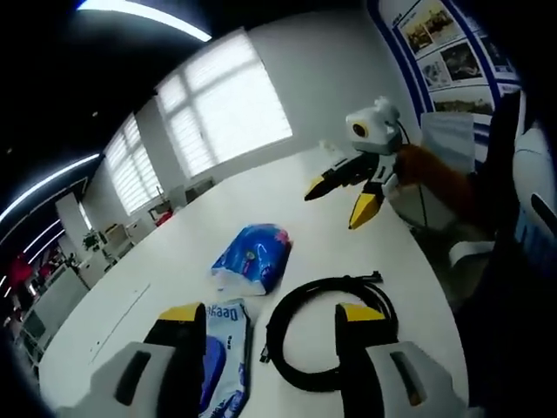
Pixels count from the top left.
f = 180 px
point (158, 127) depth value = 2326 mm.
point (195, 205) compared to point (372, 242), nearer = Point (372, 242).
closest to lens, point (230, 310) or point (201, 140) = Point (230, 310).
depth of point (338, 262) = 248 mm.
